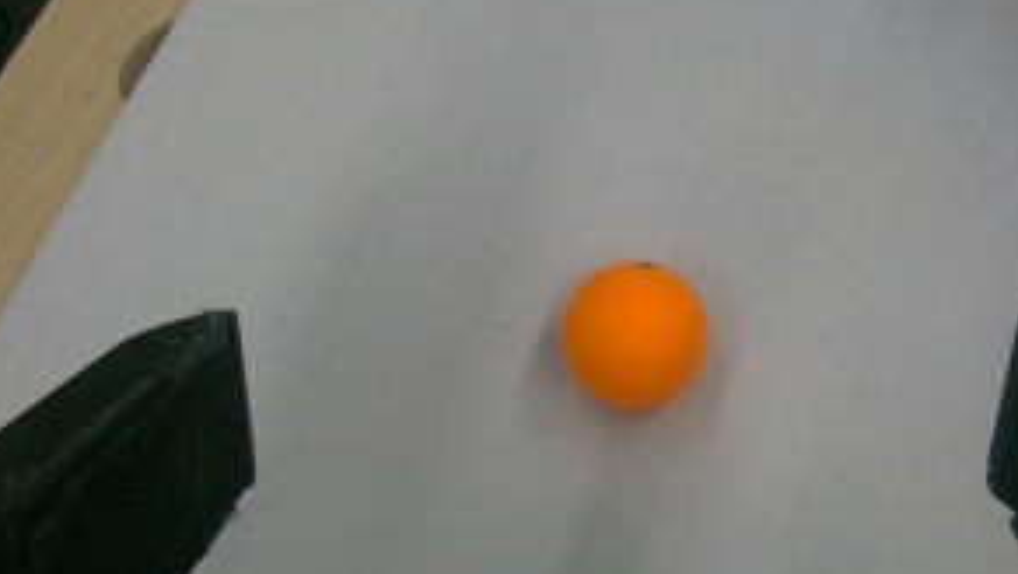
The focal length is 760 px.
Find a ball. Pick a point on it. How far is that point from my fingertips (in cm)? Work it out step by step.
Where the fingertips would meet: at (617, 337), depth: about 11.4 cm
Ball: at (638, 334), depth: about 19.8 cm
Ahead = object depth - fingertip depth = 19.8 - 11.4 = 8.4 cm
Right of the fingertips: about 1.3 cm
Down from the fingertips: about 0.5 cm
Straight-line distance = sqrt(ahead^2 + right^2 + down^2) = sqrt(8.4^2 + 1.3^2 + 0.5^2) = 8.5 cm
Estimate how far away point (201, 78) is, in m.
0.308
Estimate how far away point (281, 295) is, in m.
0.264
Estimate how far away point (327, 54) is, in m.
0.302
